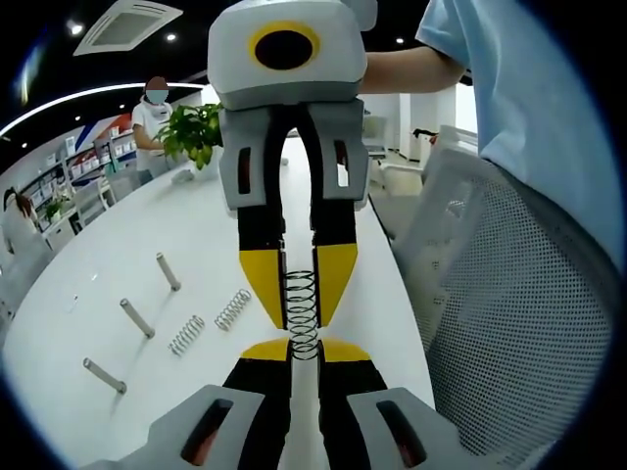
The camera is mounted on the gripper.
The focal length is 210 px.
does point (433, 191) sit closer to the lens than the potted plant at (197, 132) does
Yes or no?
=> Yes.
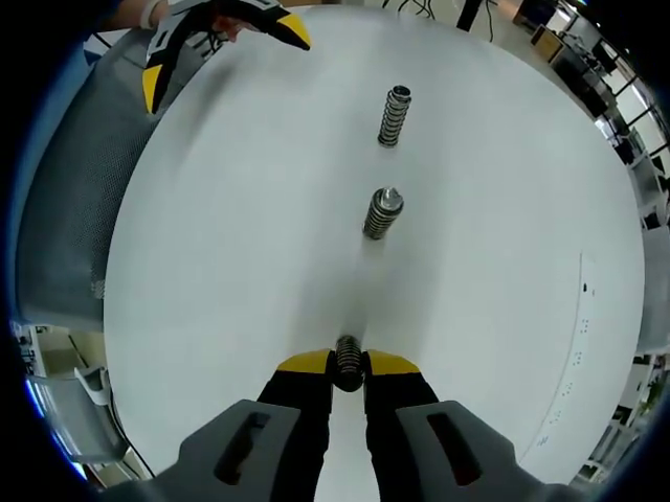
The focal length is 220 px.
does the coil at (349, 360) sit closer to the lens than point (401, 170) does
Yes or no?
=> Yes.
